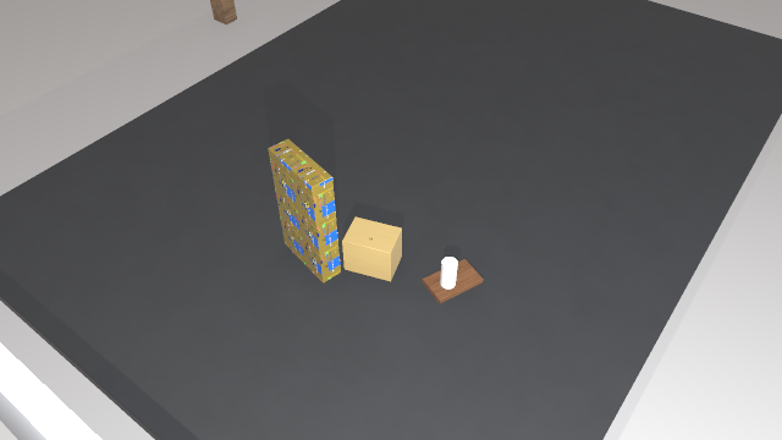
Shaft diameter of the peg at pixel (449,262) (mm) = 24
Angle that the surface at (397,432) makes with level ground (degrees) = 0
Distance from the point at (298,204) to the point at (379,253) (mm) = 139
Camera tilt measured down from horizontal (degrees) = 45
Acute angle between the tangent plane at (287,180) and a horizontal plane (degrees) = 90
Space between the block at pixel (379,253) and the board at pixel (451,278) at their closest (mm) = 46
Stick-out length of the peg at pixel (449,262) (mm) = 46
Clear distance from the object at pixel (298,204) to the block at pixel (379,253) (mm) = 8
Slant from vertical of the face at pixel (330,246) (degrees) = 0
